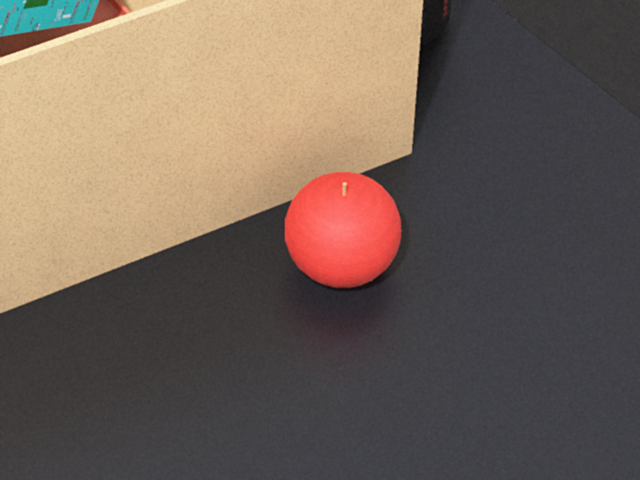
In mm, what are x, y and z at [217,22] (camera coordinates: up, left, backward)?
(133, 63, -1236)

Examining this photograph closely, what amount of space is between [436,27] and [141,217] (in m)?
0.293

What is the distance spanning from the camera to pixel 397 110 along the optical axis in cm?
138.7

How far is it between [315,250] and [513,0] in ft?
4.089

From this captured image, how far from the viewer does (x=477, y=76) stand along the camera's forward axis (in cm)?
148.1

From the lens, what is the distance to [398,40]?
1.334m

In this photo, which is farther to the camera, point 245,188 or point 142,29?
point 245,188

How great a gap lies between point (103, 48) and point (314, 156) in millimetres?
223

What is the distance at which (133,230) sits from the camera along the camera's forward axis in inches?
52.74

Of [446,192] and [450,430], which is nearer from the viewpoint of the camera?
[450,430]

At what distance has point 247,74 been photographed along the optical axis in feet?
4.213

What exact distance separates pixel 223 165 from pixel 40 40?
0.199 metres

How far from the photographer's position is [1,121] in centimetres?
120.5

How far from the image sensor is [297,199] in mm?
1323

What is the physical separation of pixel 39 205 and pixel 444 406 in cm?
28.8

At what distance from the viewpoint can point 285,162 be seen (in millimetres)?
1368

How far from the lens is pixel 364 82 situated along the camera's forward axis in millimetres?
1348

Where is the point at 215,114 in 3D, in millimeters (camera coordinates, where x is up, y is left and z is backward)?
(81, 67, -1297)

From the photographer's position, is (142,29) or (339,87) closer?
(142,29)

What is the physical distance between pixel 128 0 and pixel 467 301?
0.374 meters

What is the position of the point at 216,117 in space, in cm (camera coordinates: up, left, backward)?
(7.9, 6.7, -129.9)
